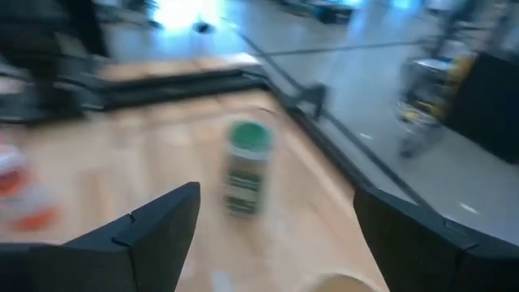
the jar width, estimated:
3.6 cm
